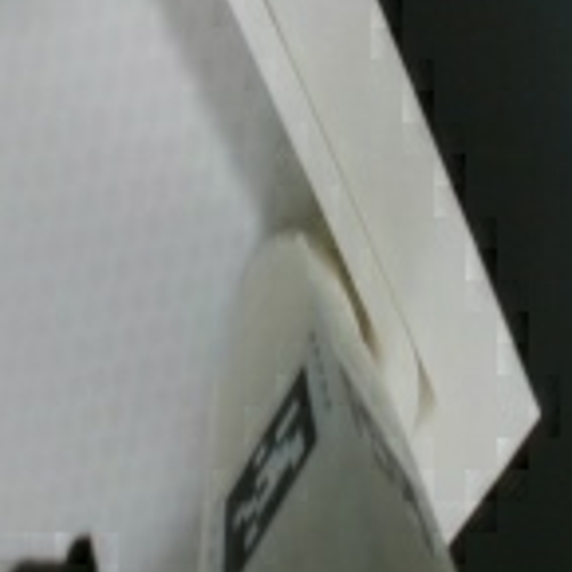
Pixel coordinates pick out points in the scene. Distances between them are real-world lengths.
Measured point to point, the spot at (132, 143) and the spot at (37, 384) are 4.7 cm apart.
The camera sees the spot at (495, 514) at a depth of 19.9 cm.
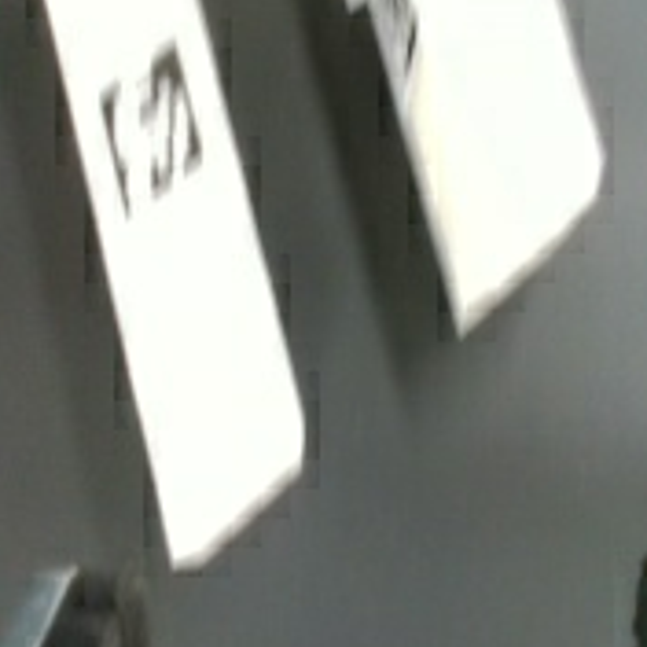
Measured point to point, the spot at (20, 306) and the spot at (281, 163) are 7.6 cm apart.
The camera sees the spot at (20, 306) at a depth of 16.6 cm.
